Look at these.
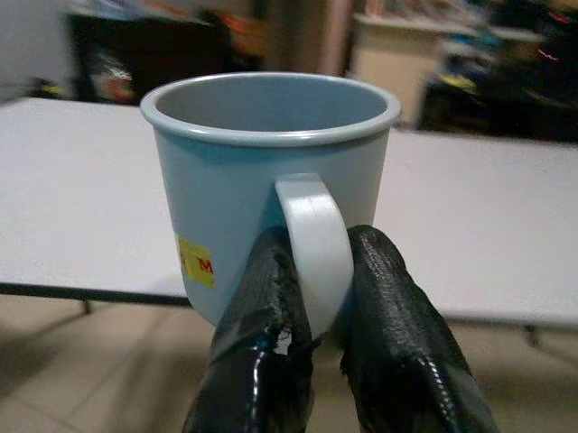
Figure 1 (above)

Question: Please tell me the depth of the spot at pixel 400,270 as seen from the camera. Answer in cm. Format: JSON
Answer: {"answer_cm": 7.1}

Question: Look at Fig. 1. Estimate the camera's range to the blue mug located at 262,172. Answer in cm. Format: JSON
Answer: {"answer_cm": 9.3}

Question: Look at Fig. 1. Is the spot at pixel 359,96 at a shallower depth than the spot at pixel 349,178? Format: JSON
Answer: {"answer": false}

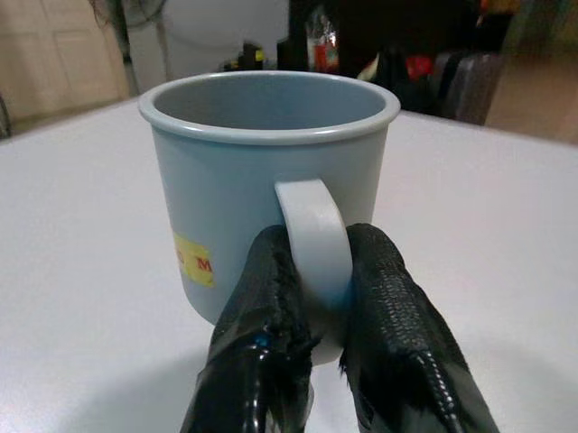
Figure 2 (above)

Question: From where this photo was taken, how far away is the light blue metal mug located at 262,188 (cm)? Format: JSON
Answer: {"answer_cm": 9.3}

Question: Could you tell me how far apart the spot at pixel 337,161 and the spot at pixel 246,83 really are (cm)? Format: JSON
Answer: {"answer_cm": 7.8}

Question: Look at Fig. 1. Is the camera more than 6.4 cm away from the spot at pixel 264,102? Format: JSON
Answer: {"answer": true}

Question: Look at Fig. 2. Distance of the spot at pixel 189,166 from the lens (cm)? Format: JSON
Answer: {"answer_cm": 9.9}

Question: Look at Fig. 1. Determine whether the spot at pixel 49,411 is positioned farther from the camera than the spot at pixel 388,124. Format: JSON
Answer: {"answer": true}

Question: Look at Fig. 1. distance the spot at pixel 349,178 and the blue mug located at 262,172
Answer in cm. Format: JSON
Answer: {"answer_cm": 2.6}

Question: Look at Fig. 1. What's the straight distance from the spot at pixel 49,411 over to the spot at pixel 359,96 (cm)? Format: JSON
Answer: {"answer_cm": 98.6}

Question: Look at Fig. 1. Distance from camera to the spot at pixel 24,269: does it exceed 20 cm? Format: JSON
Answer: {"answer": true}

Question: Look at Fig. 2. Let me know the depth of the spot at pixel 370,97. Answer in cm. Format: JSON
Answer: {"answer_cm": 13.1}

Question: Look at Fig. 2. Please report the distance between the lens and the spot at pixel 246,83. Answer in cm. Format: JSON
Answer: {"answer_cm": 15.3}

